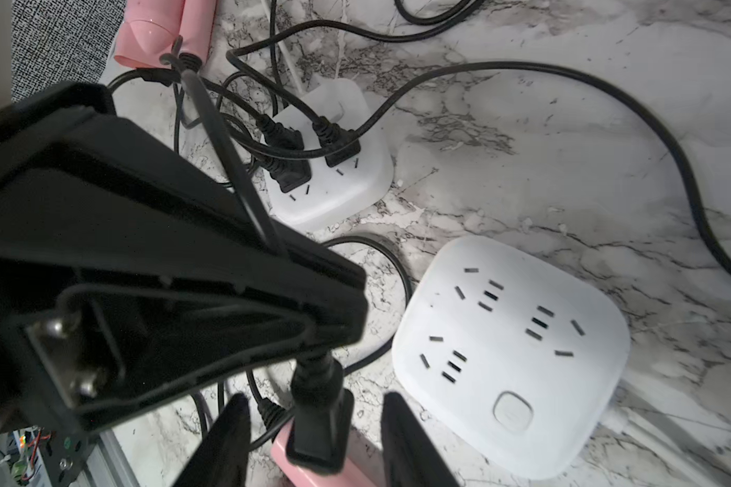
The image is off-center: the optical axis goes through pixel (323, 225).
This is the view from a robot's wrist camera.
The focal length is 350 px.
Prompt: Locate the black plug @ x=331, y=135 in 3D relative to the camera. Output x, y, z in inches, where the axes are x right, y down, z forward.
Response: (0.4, -2.0, 9.2)

